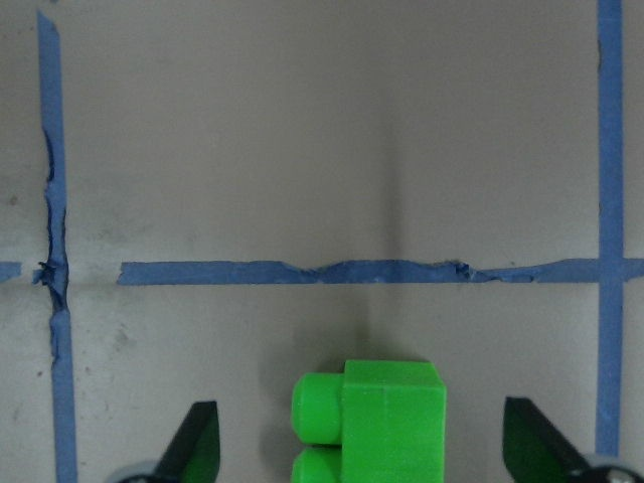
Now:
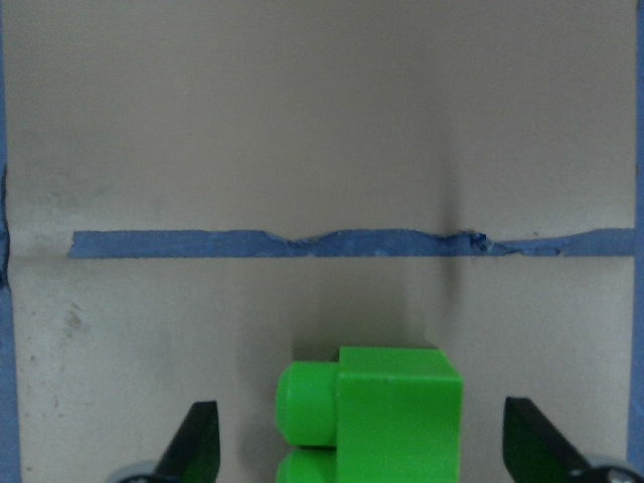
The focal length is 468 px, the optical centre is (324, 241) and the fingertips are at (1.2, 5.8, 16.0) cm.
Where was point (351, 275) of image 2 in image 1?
[355, 299]
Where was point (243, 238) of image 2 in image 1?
[263, 268]
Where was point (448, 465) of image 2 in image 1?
[435, 463]
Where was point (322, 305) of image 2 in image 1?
[330, 324]
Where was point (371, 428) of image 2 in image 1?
[370, 429]
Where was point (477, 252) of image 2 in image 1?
[462, 279]
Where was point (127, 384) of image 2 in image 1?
[166, 392]
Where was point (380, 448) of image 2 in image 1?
[378, 447]
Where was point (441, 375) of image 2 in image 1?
[431, 385]
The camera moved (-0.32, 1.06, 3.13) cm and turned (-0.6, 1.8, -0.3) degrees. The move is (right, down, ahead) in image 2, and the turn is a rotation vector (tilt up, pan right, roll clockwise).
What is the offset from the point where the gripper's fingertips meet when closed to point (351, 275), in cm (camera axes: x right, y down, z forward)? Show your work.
Match in image 1: (355, 299)
Lens distortion: small
With the camera's turn undone = (355, 299) rotated by (0.6, -1.8, 0.3) degrees = (340, 294)
Parallax in y = 294 - 275 = 19 px
Pixels from centre = 294 - 241 = 53 px
Depth = (focal length · move down - pixels from centre · move ahead) / parallax = (468 · 1.06 - 53 · 3.13) / 19 = (496.08 - 165.89) / 19 = 330.19 / 19 = 17.4 cm
Right of the camera = (x - centre x) · depth / focal length = (351 - 324) · 17.4 / 468 = 1.0 cm
Down from the camera = (y - centre y) · depth / focal length = (275 - 241) · 17.4 / 468 = 1.3 cm
From the fingertips = (right, down, depth) - fingertips = (1.0, 1.3, 17.4) - (1.2, 5.8, 16.0) = (-0.2, -4.5, 1.4) cm
Between the fingers? no
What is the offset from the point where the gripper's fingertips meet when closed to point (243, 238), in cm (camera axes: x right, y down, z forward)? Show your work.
Match in image 1: (263, 268)
Lens distortion: small
With the camera's turn undone = (263, 268) rotated by (0.6, -1.8, 0.3) degrees = (248, 263)
Parallax in y = 263 - 238 = 25 px
Pixels from centre = 263 - 241 = 22 px
Depth = (focal length · move down - pixels from centre · move ahead) / parallax = (468 · 1.06 - 22 · 3.13) / 25 = (496.08 - 68.86) / 25 = 427.22 / 25 = 17.1 cm
Right of the camera = (x - centre x) · depth / focal length = (243 - 324) · 17.1 / 468 = -3.0 cm
Down from the camera = (y - centre y) · depth / focal length = (238 - 241) · 17.1 / 468 = -0.1 cm
From the fingertips = (right, down, depth) - fingertips = (-3.0, -0.1, 17.1) - (1.2, 5.8, 16.0) = (-4.2, -5.9, 1.1) cm
Between the fingers? no
